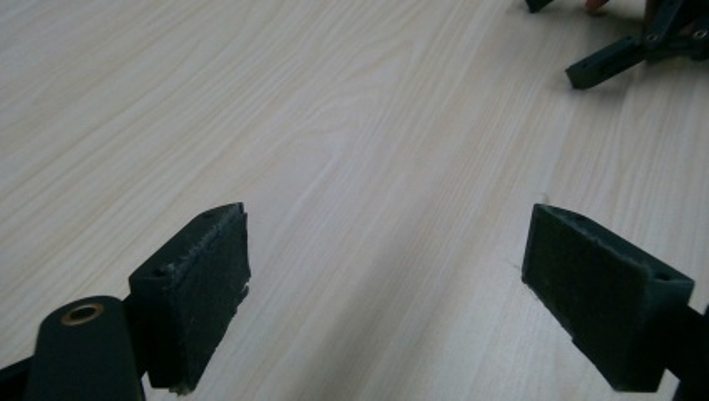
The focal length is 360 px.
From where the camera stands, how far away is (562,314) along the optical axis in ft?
0.269

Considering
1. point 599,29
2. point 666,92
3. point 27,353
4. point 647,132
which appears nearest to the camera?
point 27,353

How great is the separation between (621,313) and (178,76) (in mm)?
281

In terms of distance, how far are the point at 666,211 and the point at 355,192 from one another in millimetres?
186

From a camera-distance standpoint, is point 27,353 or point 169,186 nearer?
point 27,353

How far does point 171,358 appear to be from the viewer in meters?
0.065

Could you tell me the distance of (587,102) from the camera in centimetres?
25.8

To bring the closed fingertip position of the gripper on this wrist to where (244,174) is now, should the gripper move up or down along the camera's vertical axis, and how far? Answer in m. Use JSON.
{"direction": "up", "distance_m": 0.022}

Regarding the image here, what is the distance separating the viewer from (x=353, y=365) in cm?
16.6

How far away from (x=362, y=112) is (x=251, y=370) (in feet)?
0.549

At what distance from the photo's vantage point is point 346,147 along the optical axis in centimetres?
22.9

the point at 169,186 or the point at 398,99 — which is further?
the point at 398,99

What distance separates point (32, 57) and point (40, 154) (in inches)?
3.84

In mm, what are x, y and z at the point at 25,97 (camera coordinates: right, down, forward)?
(-221, -69, 243)

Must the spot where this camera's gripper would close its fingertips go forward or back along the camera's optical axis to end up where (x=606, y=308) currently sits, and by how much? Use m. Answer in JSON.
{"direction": "back", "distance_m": 0.042}

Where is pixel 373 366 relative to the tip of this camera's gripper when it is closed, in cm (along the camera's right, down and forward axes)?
(-0.1, 7.0, 5.4)

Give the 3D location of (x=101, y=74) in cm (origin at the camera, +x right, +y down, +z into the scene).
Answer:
(-18.0, -9.0, 25.6)

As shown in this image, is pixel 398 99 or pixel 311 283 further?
pixel 398 99

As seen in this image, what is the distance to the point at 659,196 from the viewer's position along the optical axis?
0.719 feet

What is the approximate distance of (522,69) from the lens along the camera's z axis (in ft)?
0.897

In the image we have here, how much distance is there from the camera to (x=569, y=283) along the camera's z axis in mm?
80

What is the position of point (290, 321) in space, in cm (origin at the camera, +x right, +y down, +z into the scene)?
(-3.0, 5.9, 17.5)

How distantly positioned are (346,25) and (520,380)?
0.270 m

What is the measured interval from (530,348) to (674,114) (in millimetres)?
212

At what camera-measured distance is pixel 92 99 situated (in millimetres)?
244

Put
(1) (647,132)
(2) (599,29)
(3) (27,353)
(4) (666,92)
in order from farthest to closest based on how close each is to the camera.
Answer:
(2) (599,29) > (4) (666,92) > (1) (647,132) > (3) (27,353)

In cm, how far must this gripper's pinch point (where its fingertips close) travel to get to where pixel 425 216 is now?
9.9
